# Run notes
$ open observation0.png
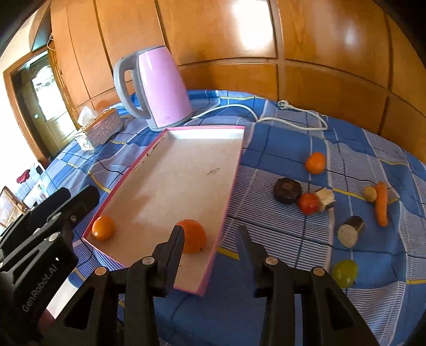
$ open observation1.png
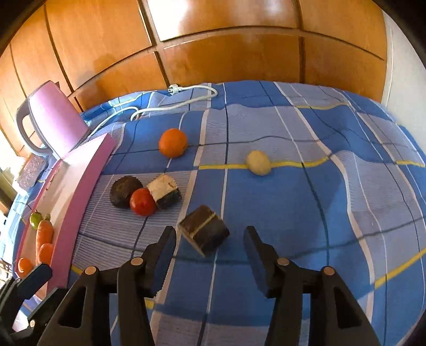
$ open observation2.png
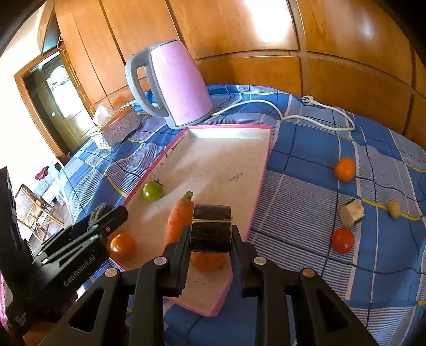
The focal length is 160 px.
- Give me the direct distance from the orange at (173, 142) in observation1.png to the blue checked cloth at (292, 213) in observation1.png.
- around 6.2 inches
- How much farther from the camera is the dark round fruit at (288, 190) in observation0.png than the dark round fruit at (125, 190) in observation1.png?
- 1.4 inches
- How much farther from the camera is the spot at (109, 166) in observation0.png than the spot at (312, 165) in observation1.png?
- 7.8 inches
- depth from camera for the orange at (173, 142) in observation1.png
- around 7.8 inches
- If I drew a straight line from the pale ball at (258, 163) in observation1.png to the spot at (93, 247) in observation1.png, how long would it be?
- around 8.1 inches
